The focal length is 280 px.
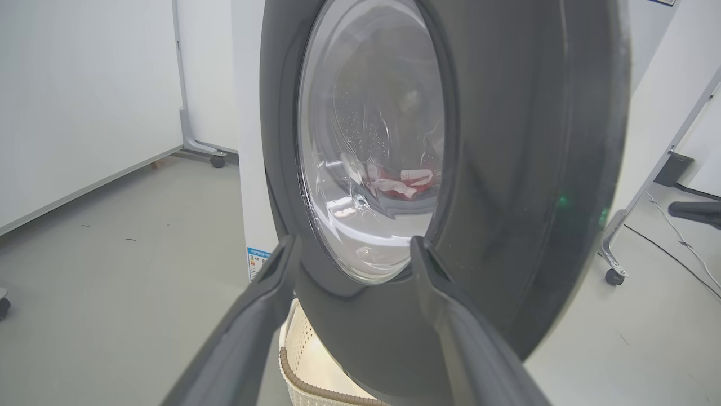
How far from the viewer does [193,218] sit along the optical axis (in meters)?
0.870

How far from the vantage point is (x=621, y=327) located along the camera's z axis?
2.448 feet

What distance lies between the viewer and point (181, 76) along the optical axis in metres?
1.019

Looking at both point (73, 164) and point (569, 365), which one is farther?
point (73, 164)

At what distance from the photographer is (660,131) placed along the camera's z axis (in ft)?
2.594

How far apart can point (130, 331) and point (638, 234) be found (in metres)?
1.998

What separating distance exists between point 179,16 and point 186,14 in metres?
0.028

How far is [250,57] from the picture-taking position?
0.409 m

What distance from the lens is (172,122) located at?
1.051 metres

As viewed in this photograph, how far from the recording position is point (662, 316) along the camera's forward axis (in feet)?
2.654

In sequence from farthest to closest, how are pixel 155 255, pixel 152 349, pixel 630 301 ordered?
pixel 630 301
pixel 155 255
pixel 152 349

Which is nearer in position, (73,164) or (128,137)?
(73,164)

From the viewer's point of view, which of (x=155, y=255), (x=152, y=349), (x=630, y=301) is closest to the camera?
(x=152, y=349)

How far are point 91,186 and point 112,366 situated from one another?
0.663m

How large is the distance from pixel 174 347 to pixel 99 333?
15.2 centimetres

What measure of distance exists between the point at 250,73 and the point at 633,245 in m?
1.654

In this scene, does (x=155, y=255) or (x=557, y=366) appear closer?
(x=557, y=366)

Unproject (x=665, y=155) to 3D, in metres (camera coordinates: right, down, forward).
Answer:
(0.967, -0.141, 0.817)

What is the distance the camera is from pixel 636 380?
60.1 cm

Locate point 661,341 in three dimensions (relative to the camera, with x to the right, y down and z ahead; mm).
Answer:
(847, 394, 719)

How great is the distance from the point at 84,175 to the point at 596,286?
1.675m

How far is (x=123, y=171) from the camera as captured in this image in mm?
944

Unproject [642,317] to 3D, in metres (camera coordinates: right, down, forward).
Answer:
(0.862, 0.356, 0.793)
